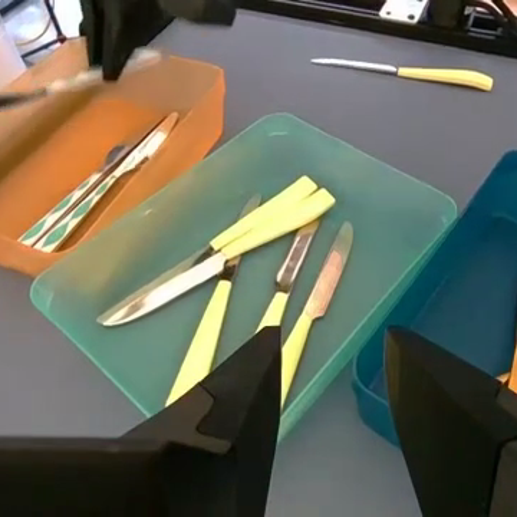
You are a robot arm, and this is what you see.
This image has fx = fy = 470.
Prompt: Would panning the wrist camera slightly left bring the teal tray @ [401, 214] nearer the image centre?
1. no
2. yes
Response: 1

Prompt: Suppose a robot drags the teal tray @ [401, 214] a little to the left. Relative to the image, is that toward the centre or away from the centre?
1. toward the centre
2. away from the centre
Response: 1

